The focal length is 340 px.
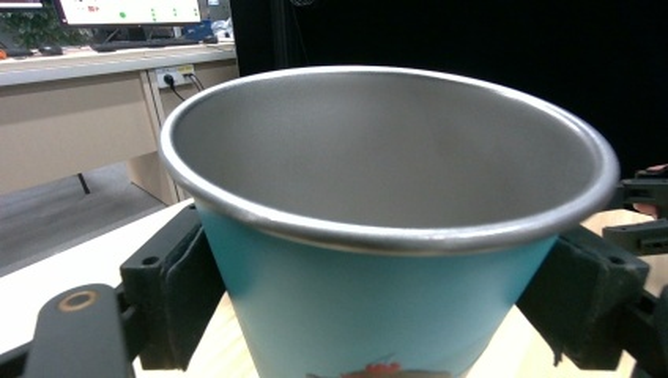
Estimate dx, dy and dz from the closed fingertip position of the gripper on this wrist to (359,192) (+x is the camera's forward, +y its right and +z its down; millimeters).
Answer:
(20, 0, -6)

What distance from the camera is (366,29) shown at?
45.70 inches

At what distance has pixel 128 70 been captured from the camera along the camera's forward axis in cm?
135.2

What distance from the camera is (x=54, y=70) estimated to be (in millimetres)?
1180

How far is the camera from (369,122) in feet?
0.41

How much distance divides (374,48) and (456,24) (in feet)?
1.00

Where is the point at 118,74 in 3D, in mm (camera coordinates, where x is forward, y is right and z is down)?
(1352, -857, -457)

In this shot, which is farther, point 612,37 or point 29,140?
point 29,140

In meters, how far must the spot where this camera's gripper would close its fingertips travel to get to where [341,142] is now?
0.03

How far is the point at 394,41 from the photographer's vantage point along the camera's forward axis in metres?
1.09

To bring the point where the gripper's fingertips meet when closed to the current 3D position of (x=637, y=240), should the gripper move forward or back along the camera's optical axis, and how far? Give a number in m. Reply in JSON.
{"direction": "forward", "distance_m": 0.124}

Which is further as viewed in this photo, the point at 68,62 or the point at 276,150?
the point at 68,62

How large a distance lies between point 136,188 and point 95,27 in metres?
0.85

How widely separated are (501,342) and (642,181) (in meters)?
0.19

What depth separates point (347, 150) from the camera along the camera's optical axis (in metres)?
0.13

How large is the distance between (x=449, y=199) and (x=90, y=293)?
0.10 m

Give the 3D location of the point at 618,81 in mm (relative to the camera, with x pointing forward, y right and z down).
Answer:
(731, 613, -234)

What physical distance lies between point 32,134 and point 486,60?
60.13 inches

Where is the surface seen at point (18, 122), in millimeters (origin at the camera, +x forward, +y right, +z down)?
(1177, -1095, -234)

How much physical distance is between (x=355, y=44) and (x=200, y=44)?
873 millimetres

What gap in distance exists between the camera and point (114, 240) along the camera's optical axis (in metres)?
0.38

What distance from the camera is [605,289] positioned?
0.211 ft

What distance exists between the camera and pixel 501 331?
0.863 ft

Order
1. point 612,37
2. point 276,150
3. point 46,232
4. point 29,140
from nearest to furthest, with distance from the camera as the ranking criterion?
point 276,150
point 612,37
point 29,140
point 46,232

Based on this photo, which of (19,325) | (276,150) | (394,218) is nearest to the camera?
(276,150)

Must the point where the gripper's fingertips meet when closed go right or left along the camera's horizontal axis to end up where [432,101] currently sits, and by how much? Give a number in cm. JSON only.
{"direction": "right", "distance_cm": 2.2}

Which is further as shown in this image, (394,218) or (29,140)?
(29,140)
